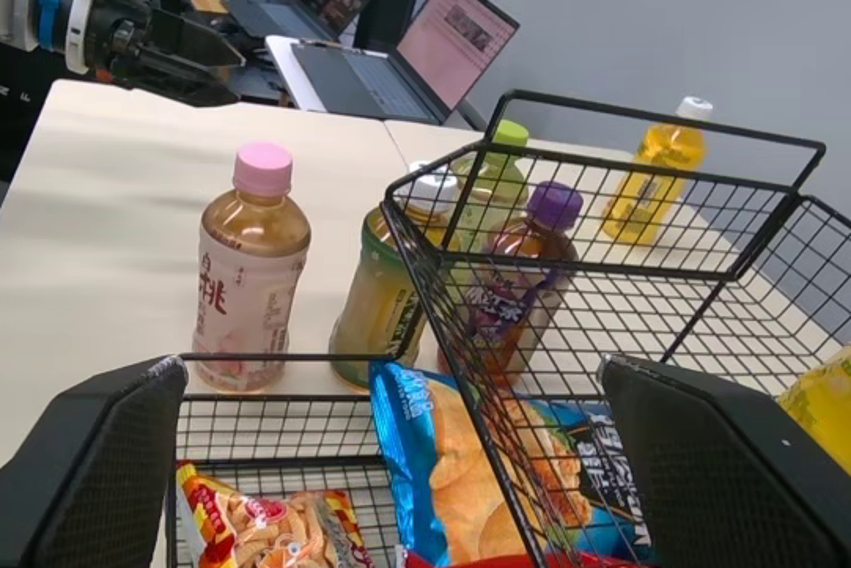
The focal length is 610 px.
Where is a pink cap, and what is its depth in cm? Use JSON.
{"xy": [261, 161], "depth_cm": 30.9}
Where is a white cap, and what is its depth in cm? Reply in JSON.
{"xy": [436, 189], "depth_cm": 32.5}
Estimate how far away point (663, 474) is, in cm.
8.4
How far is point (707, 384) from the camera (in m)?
0.08
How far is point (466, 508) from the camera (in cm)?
25.4
